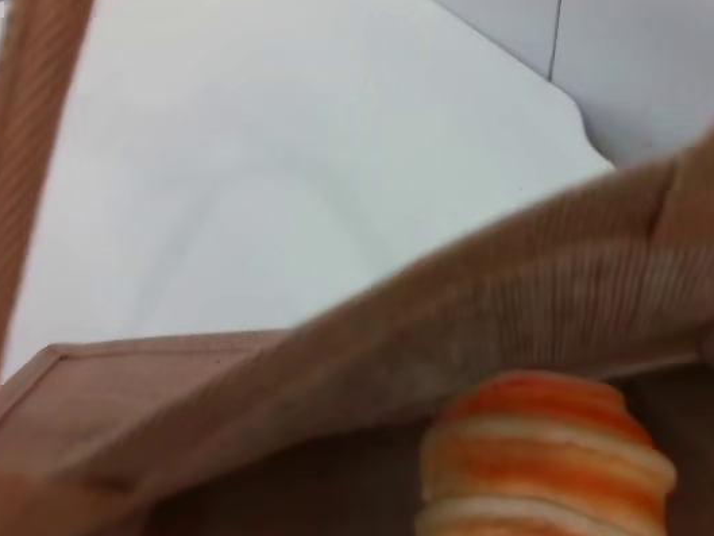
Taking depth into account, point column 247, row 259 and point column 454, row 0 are 276 millimeters apart.
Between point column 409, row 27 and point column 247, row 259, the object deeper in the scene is point column 409, row 27.
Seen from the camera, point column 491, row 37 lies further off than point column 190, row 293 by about 147 millimeters.
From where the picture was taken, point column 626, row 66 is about 462 millimeters away.
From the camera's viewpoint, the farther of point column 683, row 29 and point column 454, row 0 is point column 454, row 0.
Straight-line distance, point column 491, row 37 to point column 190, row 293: 289 millimeters.
